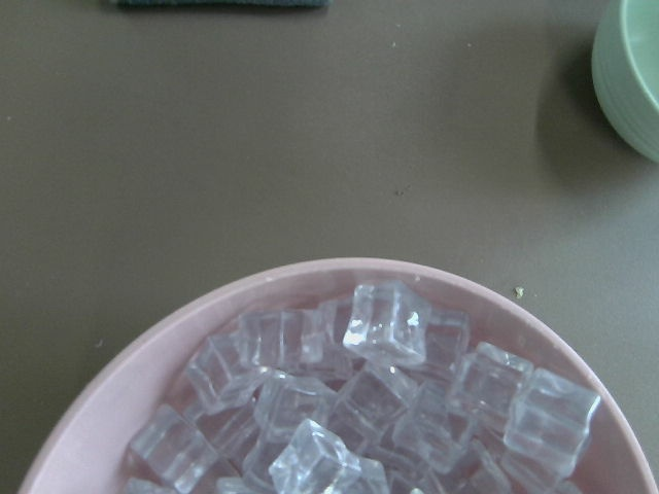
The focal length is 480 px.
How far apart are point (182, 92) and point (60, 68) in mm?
63

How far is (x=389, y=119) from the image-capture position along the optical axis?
0.268 metres

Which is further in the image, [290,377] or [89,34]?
[89,34]

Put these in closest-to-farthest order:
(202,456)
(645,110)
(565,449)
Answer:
1. (565,449)
2. (202,456)
3. (645,110)

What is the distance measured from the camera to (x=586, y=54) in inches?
11.57

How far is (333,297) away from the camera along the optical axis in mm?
171

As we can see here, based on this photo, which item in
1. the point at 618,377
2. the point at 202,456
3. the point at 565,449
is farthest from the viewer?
the point at 618,377

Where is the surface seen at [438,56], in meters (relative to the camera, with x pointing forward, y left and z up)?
(0.280, -0.063, 0.111)

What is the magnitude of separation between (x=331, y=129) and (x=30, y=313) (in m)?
0.176

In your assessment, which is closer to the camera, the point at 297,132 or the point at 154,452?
the point at 154,452

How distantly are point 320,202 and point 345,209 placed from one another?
0.54 inches

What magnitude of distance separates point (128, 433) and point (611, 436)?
16.9 centimetres

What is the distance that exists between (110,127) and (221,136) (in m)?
0.056

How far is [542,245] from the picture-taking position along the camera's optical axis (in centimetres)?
26.9

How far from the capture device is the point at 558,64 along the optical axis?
29.0 centimetres

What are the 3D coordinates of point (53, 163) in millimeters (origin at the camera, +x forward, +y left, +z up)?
(238, 139, 41)

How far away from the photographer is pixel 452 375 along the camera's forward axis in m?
0.172

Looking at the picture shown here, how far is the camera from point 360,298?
16.7cm

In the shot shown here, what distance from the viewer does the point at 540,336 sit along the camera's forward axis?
0.518ft

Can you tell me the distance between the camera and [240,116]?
0.256 metres

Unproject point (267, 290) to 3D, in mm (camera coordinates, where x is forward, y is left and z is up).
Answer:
(156, 21, -15)

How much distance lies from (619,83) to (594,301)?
0.385 ft
